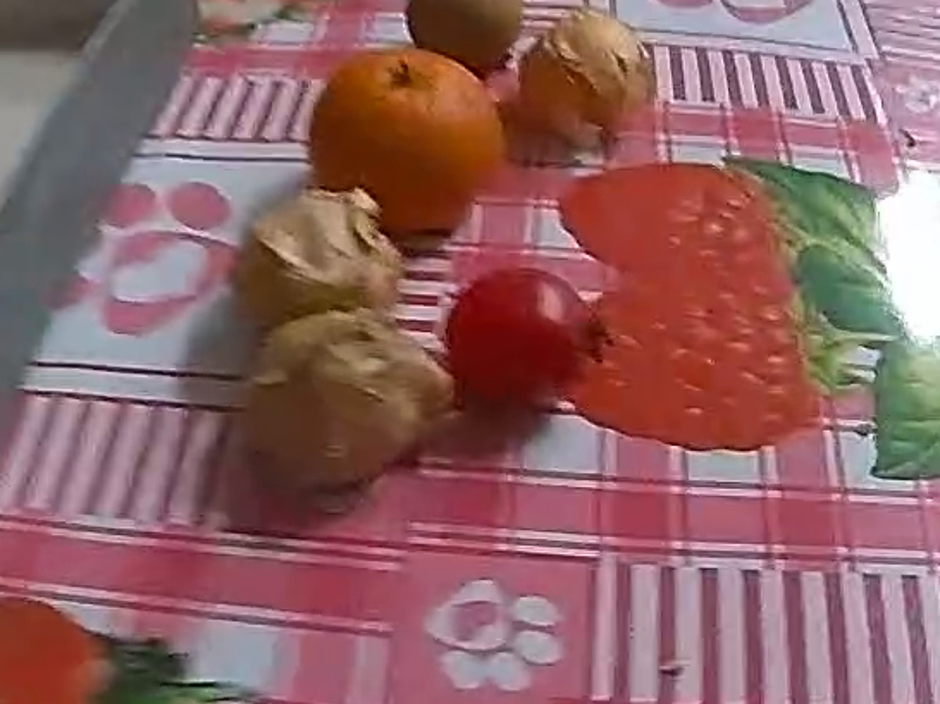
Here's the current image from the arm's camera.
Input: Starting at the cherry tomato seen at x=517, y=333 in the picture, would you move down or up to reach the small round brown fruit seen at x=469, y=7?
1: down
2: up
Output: 2
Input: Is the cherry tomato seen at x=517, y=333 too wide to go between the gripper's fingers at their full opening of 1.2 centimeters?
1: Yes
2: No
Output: 1
